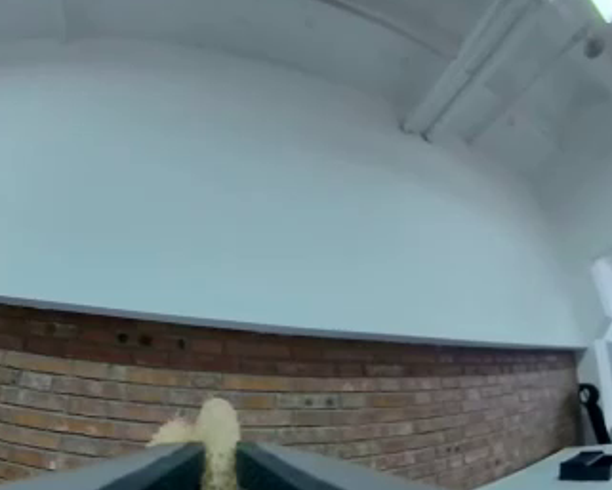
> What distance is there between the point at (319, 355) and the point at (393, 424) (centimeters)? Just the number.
41.7
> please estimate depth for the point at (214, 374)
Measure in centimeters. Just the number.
81.2
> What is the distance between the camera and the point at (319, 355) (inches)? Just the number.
39.8
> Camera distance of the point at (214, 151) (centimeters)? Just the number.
110.8
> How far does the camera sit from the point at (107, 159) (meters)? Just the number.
0.883
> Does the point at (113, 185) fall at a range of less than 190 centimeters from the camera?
yes
